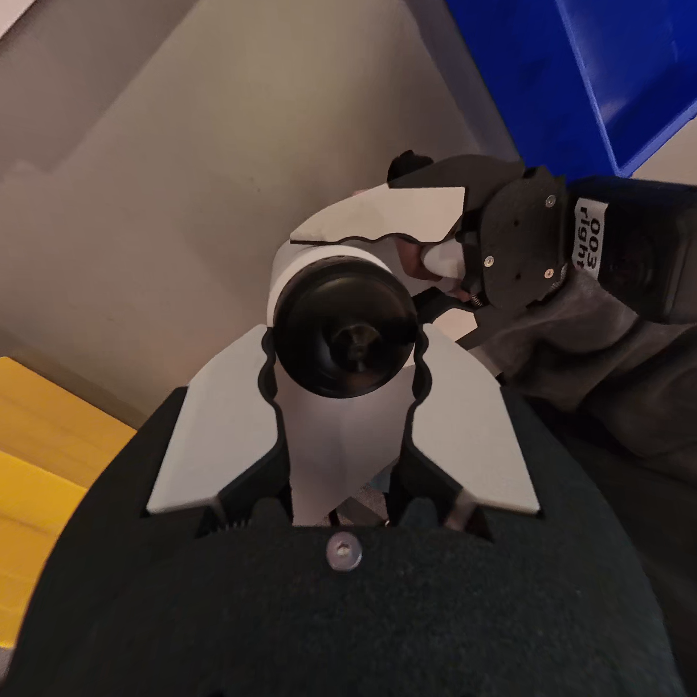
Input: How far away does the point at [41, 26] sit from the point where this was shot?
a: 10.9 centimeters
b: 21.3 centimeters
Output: b
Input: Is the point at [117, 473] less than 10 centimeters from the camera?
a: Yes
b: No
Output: a
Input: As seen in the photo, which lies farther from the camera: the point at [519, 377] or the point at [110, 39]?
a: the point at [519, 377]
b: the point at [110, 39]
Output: a
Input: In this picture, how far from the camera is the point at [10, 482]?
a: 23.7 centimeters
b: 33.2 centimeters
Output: b
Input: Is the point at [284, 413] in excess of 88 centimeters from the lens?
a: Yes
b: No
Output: b
